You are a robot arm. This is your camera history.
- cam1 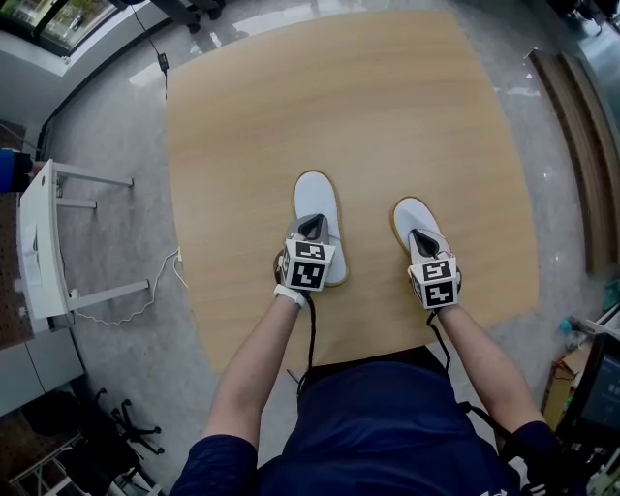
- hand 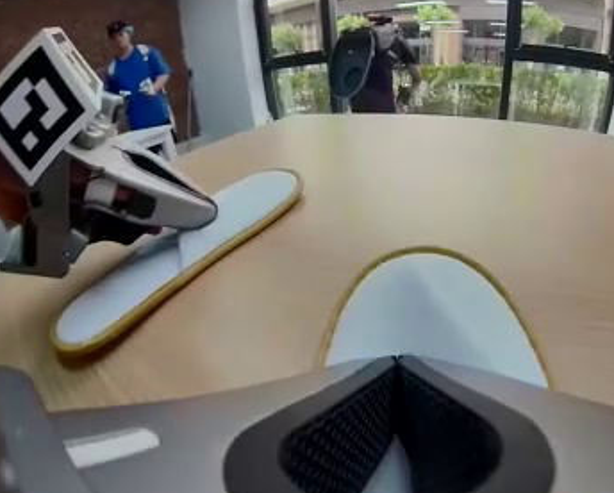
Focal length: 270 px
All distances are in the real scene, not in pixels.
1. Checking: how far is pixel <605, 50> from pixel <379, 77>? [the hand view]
About 1.79 m
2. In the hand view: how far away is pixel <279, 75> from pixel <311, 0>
About 0.87 m
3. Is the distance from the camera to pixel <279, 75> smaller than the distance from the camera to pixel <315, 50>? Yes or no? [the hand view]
No
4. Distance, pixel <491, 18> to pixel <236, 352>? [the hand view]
About 2.53 m
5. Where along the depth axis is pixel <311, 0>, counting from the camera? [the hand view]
About 2.05 m
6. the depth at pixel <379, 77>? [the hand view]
About 1.48 m
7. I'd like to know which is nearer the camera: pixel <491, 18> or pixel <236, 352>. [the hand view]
Pixel <236, 352>
